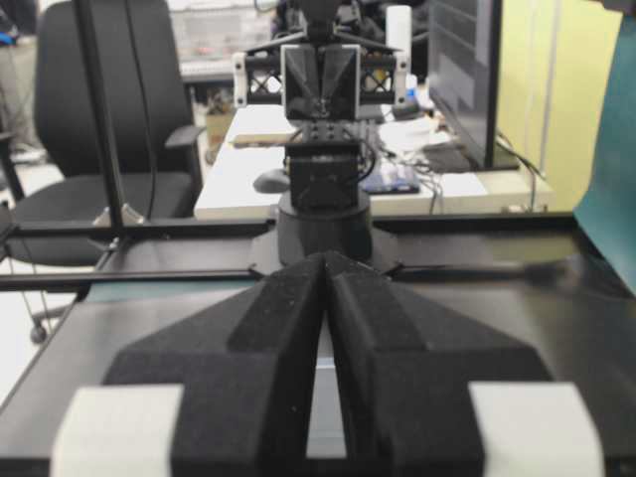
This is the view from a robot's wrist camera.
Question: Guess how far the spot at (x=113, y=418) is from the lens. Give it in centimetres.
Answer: Approximately 7.2 centimetres.

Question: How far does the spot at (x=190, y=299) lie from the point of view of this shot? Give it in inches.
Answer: Approximately 27.7 inches.

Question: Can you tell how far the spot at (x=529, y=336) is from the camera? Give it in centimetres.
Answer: Approximately 64.3 centimetres.

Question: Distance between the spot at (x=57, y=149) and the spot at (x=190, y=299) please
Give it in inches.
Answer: Approximately 49.3 inches.

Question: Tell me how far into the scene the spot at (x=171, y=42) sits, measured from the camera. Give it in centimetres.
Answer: Approximately 171.8 centimetres.

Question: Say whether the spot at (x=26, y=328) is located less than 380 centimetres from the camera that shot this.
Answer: Yes.

